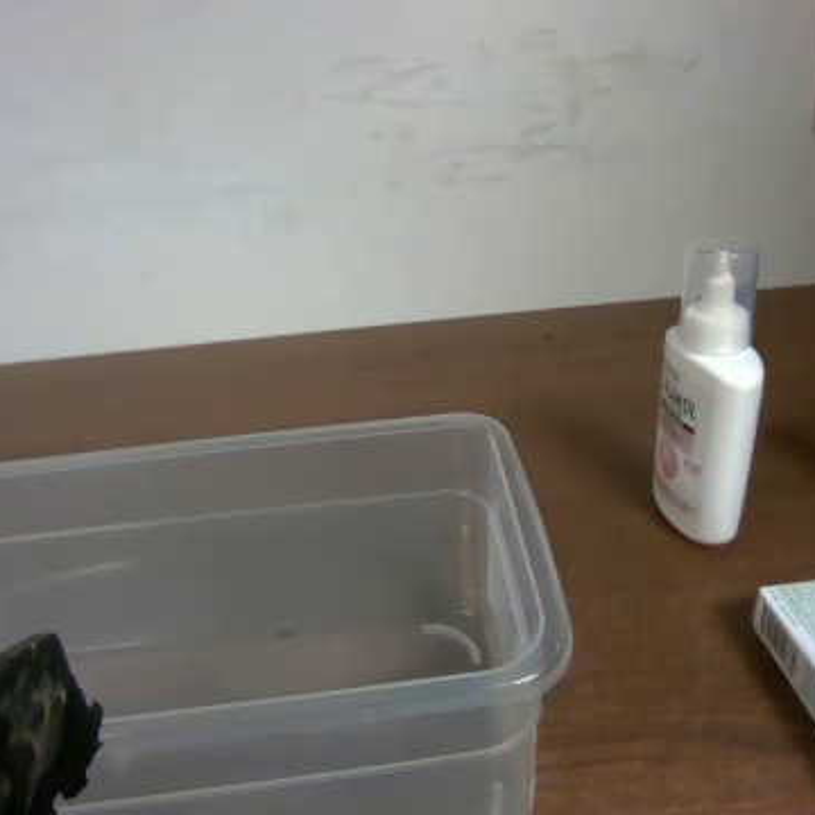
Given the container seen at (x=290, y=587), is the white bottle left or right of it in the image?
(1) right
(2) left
1

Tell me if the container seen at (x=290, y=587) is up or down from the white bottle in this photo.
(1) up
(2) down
2

